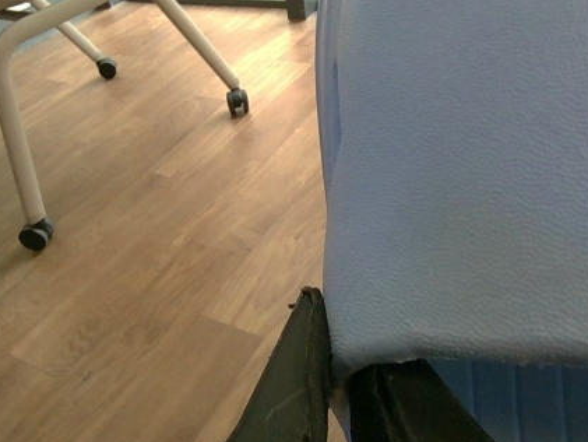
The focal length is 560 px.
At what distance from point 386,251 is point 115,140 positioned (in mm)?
1223

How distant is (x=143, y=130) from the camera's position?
1234 millimetres

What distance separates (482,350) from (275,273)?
770 millimetres

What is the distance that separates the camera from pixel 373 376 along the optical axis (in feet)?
0.240

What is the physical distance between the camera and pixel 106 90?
1428 millimetres

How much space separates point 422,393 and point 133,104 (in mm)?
1369

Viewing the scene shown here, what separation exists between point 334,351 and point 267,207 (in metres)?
0.885

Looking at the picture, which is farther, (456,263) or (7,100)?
(7,100)

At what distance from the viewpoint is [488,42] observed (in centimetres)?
7.6

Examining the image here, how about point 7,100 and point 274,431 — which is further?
point 7,100

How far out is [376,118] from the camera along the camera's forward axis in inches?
3.34

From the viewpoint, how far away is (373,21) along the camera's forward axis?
0.300ft

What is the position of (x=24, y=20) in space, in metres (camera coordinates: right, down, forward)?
(-0.403, -0.299, 0.801)

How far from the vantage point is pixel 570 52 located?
0.069 meters

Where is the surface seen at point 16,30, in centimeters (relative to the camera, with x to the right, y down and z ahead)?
(-41.4, -28.4, 79.9)

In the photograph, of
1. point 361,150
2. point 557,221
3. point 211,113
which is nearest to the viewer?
point 557,221

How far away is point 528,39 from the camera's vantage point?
72mm

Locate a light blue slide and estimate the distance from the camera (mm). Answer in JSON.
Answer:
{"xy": [534, 94], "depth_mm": 70}
